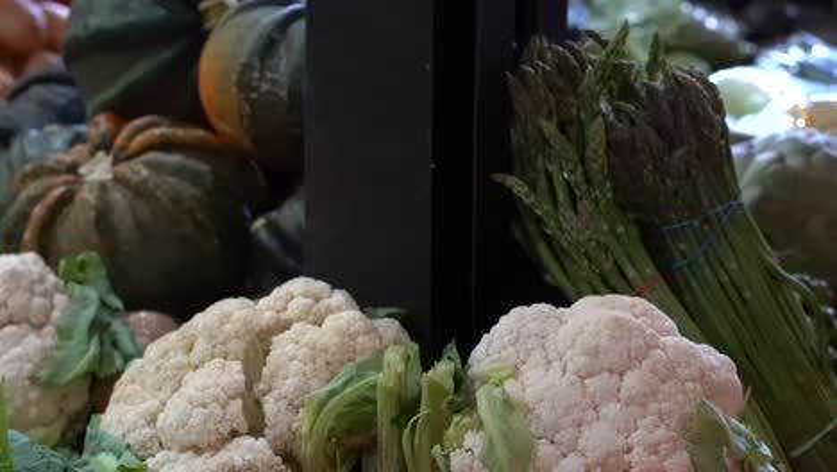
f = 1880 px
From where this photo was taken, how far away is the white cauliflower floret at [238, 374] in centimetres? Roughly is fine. 97
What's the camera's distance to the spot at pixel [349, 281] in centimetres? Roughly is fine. 108
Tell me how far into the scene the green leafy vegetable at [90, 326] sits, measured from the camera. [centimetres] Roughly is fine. 108
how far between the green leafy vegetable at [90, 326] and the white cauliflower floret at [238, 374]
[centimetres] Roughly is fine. 14
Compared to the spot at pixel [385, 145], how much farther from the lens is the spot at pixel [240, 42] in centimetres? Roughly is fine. 20
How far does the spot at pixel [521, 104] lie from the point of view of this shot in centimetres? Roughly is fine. 104
